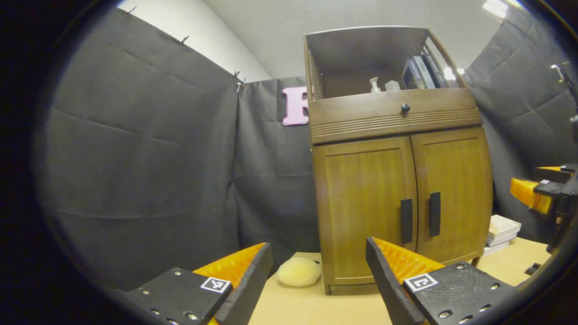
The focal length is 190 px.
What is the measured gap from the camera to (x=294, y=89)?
1362mm

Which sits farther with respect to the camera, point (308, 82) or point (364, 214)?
point (308, 82)

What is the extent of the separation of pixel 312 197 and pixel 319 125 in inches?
27.74

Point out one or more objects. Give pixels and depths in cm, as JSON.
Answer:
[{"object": "wooden shoe cabinet", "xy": [397, 194], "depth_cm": 49.8}, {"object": "pale fluffy ball", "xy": [299, 272], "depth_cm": 65.7}, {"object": "round knob", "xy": [405, 108], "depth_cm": 48.5}]

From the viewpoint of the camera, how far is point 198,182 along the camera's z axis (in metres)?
0.92

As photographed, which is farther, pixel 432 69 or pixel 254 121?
pixel 254 121

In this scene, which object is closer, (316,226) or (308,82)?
(308,82)

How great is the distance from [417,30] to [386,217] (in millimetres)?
1051

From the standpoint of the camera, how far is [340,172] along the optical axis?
1.814ft

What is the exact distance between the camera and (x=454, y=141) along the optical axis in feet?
1.41

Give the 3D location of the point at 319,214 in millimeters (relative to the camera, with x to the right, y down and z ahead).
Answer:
(95, 192, 568)

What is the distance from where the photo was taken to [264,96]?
1.40m

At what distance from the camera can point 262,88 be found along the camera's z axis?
1.43 m

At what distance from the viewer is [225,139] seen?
47.35 inches

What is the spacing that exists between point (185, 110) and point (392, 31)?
1262 millimetres

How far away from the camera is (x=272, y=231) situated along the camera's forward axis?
1.14 metres

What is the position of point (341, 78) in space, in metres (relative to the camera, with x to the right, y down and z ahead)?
(0.318, -0.602, 1.009)

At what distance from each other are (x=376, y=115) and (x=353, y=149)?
155 mm
